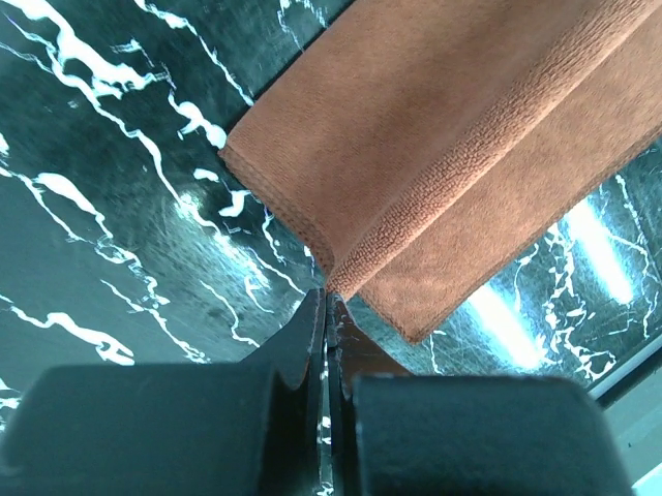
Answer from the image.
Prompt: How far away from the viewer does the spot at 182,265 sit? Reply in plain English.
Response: It's about 215mm away.

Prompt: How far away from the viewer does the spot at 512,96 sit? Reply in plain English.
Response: It's about 128mm away.

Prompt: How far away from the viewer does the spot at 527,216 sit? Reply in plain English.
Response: It's about 250mm away.

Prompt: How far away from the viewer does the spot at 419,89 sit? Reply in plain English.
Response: It's about 183mm away.

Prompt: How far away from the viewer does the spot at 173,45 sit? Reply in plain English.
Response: It's about 178mm away.

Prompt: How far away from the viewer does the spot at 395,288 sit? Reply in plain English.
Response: It's about 241mm away.

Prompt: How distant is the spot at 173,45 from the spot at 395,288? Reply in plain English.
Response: Around 170mm, point to point.

